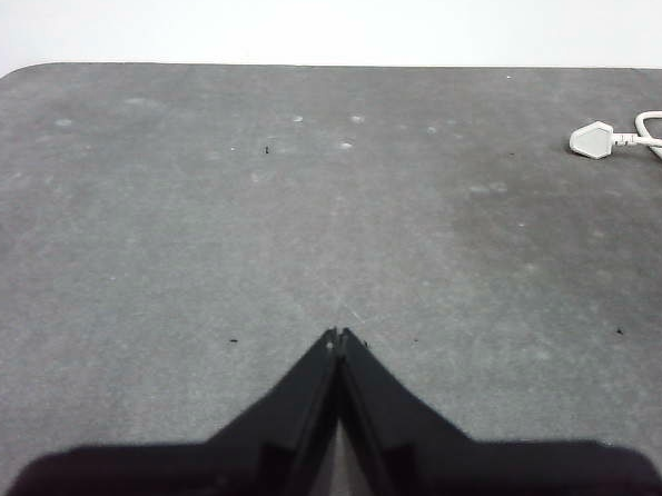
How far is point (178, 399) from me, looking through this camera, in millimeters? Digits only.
246
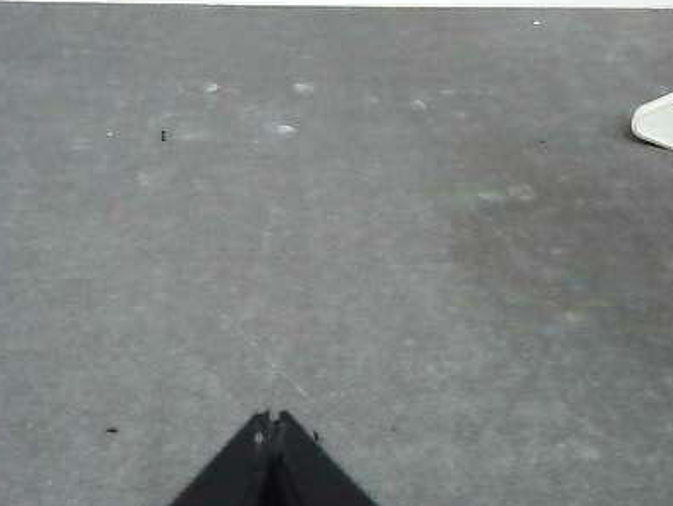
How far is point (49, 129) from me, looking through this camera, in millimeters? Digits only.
464
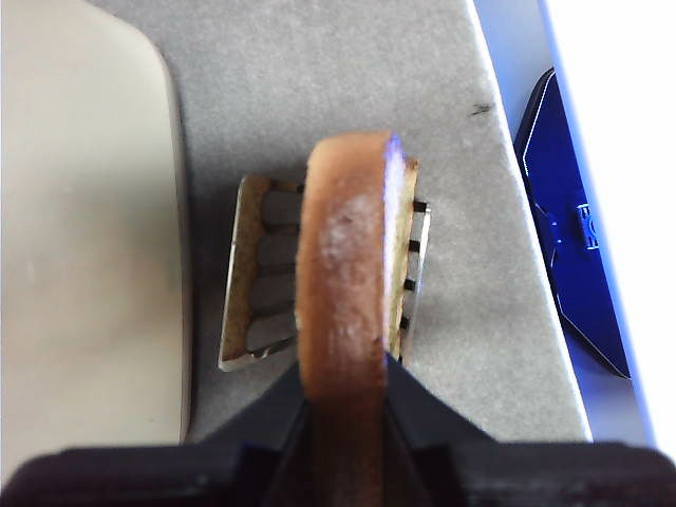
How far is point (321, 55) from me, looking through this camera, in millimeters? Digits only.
238
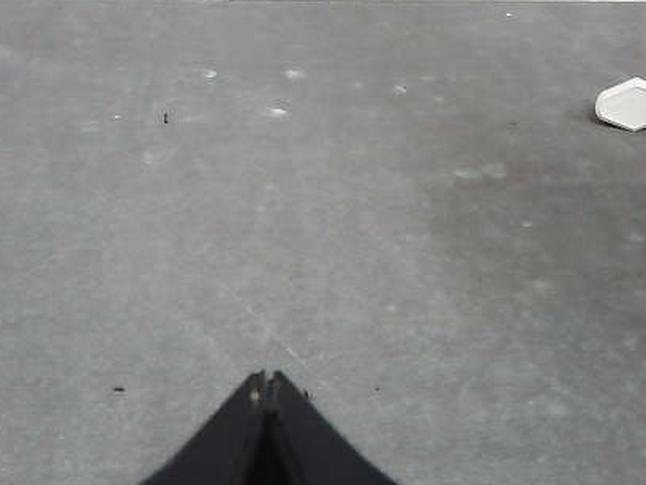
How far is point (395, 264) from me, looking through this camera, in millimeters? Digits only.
352
